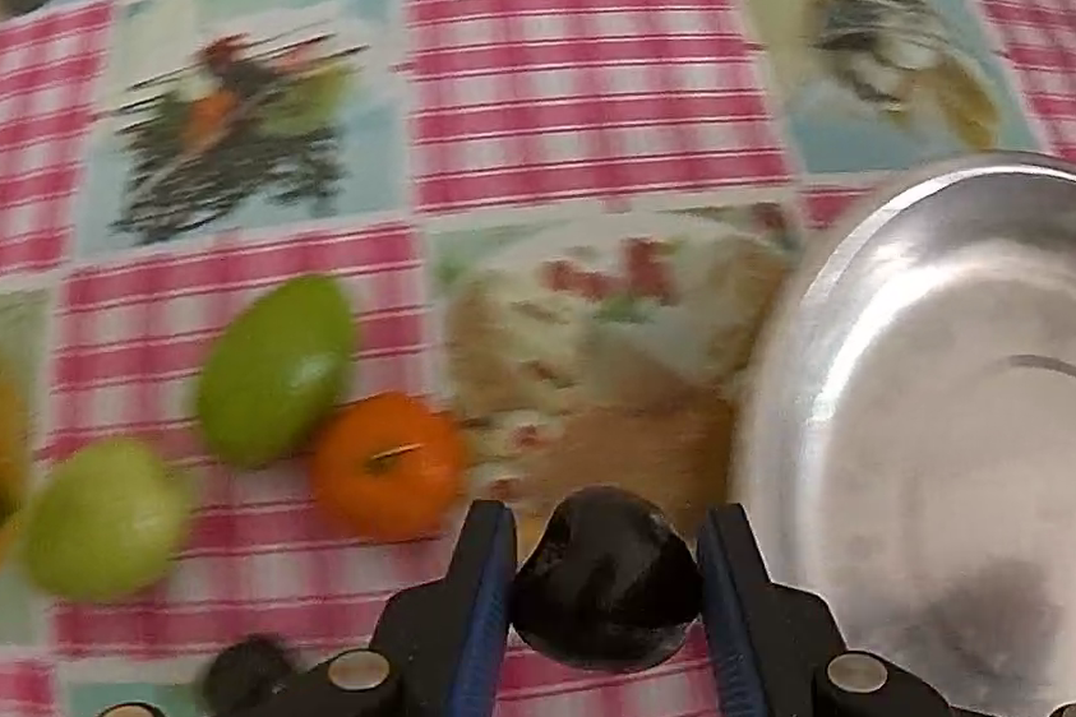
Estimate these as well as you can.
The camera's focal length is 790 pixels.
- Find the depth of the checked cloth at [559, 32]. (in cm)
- 26.8 cm.
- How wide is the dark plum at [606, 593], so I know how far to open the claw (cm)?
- 2.5 cm.
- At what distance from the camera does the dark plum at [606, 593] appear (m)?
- 0.103 m.
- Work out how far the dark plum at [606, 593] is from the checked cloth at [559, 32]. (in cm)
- 21.6 cm.
